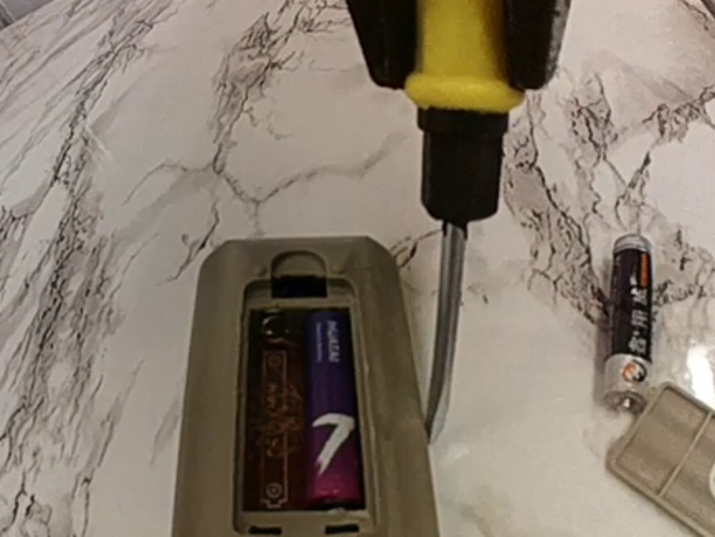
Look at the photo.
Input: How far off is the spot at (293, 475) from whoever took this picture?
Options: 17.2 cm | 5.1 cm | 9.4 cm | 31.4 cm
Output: 9.4 cm
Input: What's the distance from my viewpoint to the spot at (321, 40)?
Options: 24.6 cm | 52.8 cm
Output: 24.6 cm
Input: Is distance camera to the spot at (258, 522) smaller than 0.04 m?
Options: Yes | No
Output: No
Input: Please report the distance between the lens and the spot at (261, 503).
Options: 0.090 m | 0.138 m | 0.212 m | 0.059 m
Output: 0.090 m
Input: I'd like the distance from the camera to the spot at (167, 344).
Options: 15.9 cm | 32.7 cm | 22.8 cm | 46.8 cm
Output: 15.9 cm
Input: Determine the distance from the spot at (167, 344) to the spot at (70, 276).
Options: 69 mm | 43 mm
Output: 69 mm
